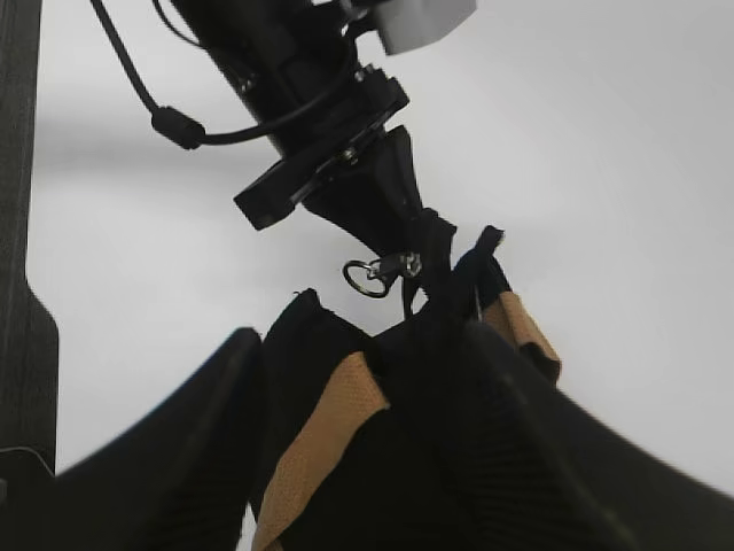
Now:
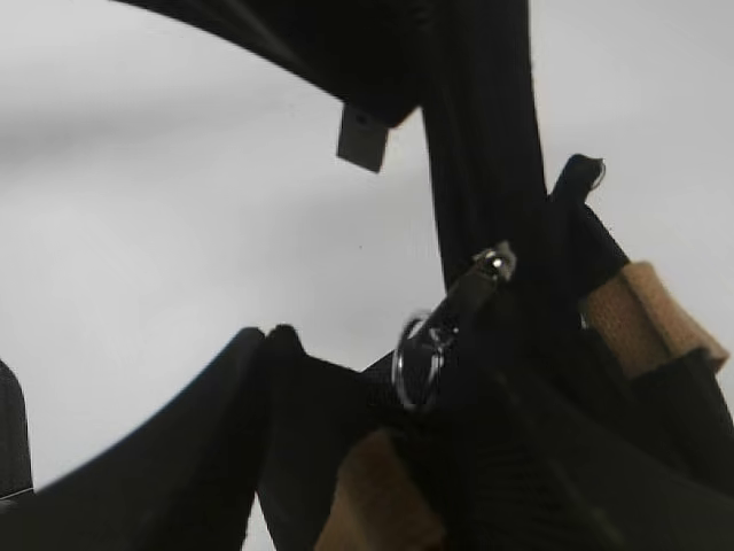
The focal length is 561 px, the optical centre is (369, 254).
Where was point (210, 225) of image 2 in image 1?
[233, 231]
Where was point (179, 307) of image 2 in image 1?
[200, 287]
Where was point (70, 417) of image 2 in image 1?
[103, 353]
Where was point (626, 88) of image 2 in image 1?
[564, 188]
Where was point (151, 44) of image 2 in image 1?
[208, 86]
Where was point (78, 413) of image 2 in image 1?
[110, 352]
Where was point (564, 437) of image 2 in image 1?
on the gripper
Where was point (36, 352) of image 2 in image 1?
[83, 302]
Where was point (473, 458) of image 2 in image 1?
on the gripper
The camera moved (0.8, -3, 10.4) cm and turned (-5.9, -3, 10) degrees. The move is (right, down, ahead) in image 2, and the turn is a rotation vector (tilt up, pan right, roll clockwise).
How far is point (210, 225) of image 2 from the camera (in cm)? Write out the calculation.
Match in image 1: (233, 231)
Lens distortion: small
Without the rotation = (233, 231) rotated by (5.9, 3, -10) degrees = (256, 195)
Parallax in x = 256 − 210 = 46 px
Pixels from centre = 256 − 369 = -113 px
Depth = (focal length × move right − pixels from centre × move ahead) / parallax = (561 × 0.8 − (-113) × 10.4) / 46 = (448.8 − (-1175.2)) / 46 = 1624 / 46 = 35.3 cm
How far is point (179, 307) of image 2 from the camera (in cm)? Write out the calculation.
Match in image 1: (200, 287)
Lens distortion: small
Without the rotation = (200, 287) rotated by (5.9, 3, -10) degrees = (235, 255)
Parallax in x = 235 − 179 = 56 px
Pixels from centre = 235 − 369 = -134 px
Depth = (focal length × move right − pixels from centre × move ahead) / parallax = (561 × 0.8 − (-134) × 10.4) / 56 = (448.8 − (-1393.6)) / 56 = 1842.4 / 56 = 32.9 cm
